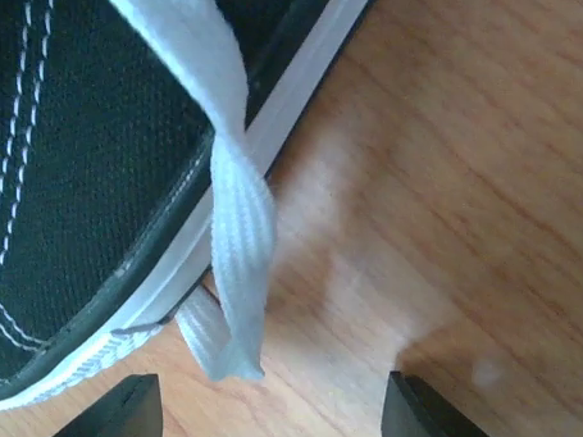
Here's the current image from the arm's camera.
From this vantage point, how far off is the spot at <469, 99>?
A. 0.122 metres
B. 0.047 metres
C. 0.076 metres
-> C
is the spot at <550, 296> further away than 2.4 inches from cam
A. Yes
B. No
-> A
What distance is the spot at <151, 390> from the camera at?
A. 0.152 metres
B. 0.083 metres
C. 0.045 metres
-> B
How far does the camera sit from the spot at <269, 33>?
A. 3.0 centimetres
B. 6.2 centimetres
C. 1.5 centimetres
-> B
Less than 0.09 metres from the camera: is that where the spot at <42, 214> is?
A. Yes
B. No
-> A
